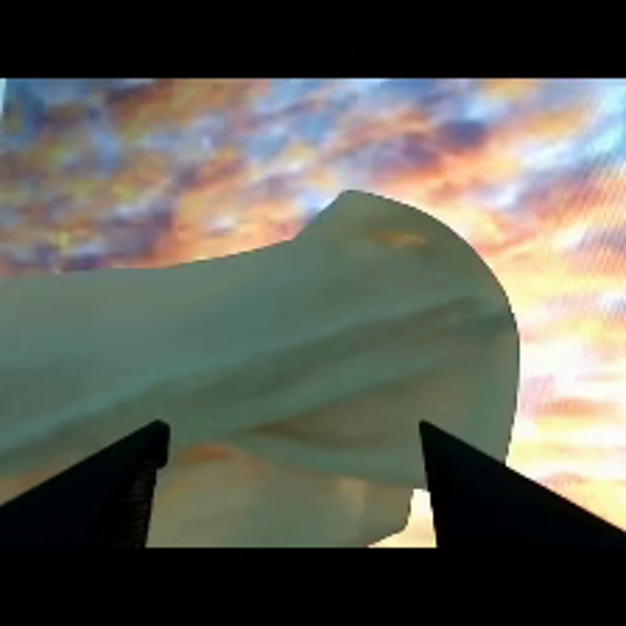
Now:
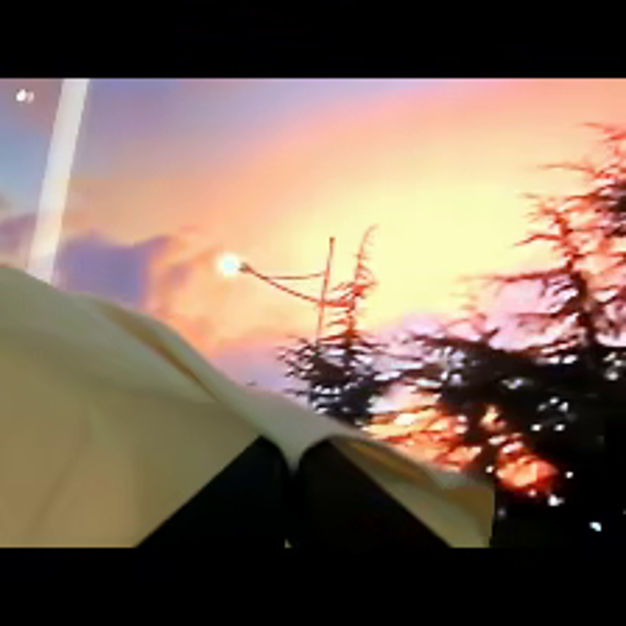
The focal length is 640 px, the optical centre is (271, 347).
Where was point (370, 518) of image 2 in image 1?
on the gripper
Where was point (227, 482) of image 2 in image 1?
on the gripper
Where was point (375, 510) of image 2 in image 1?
on the gripper
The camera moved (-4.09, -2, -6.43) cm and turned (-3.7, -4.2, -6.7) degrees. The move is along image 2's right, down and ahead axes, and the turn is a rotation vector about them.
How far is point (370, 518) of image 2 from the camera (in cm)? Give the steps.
Same point in image 1: it moves with the camera, so can't triangulate
Depth ≈ 11.1 cm
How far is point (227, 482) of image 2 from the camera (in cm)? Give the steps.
Same point in image 1: it moves with the camera, so can't triangulate
Depth ≈ 12.6 cm
